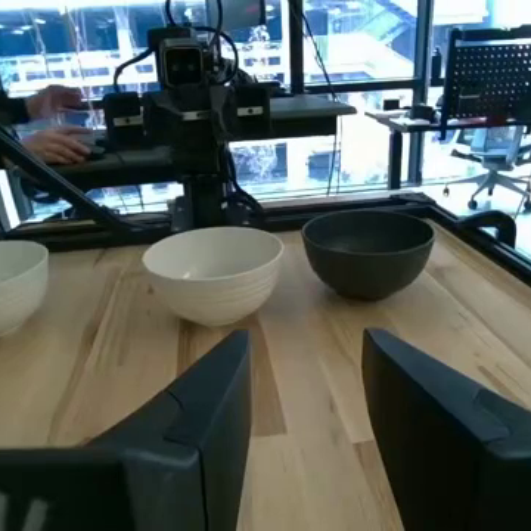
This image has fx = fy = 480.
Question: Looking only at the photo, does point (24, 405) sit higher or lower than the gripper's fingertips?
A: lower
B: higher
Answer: A

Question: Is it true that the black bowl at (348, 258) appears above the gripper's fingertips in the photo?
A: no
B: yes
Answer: B

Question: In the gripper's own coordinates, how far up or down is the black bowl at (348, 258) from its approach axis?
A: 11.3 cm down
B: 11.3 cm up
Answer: A

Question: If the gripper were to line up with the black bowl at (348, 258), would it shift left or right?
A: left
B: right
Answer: B

